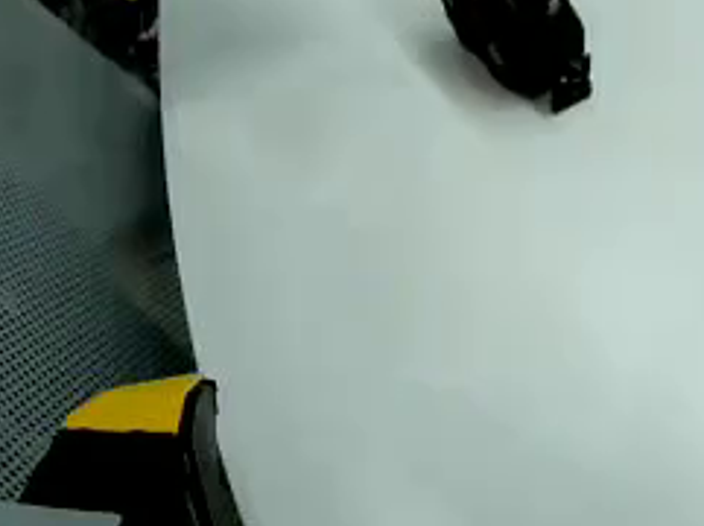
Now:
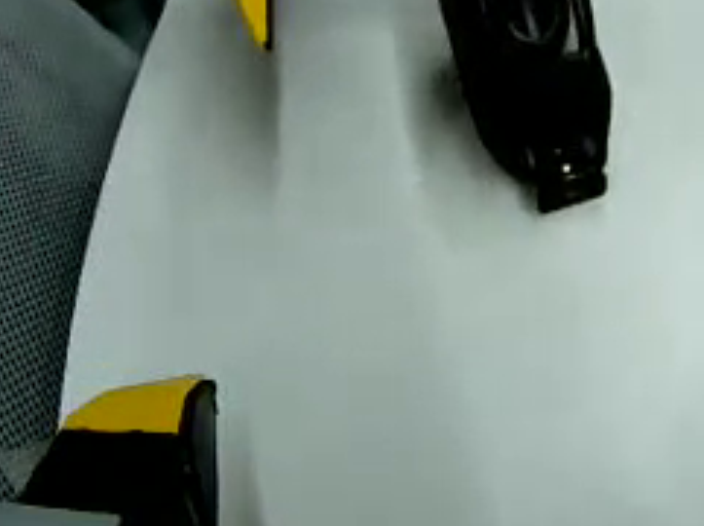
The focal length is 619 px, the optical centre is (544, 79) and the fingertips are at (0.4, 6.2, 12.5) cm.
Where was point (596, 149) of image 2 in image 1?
[581, 66]
